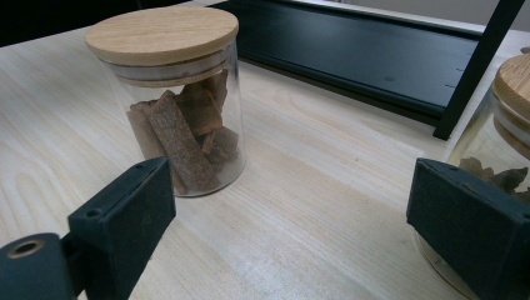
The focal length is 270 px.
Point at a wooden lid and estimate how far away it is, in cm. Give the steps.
Position in the image: (156, 36)
Edge pixels: (88, 45), (238, 26)
Span in pixels = √((238 - 88)² + (45 - 26)²) = 151 px
Physical span ≈ 6.1 cm
Distance = focal length × physical span / span in pixels = 270 × 6.1 / 151 = 10.9 cm
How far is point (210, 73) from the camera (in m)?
0.118
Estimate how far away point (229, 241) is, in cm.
13.8
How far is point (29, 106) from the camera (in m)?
0.241
